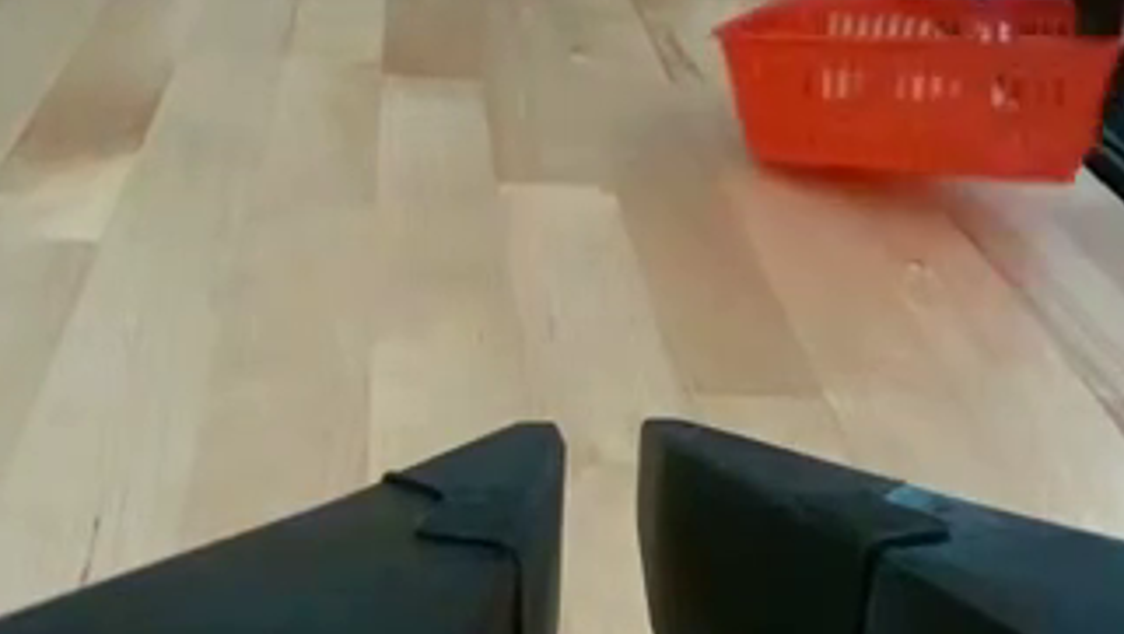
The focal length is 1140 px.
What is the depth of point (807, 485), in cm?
7.9
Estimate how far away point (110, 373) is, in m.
0.33
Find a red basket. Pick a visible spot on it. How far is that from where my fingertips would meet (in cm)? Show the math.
Where the fingertips would meet: at (601, 483), depth ≈ 11.0 cm
Red basket: at (926, 82), depth ≈ 44.0 cm
Forward = object depth - fingertip depth = 44.0 - 11.0 = 33.0 cm
Right of the fingertips ≈ 15.7 cm
Down from the fingertips ≈ -9.8 cm
Straight-line distance = sqrt(forward^2 + right^2 + down^2) = sqrt(33.0^2 + 15.7^2 + (-9.8)^2) = 37.8 cm
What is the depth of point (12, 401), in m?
0.32
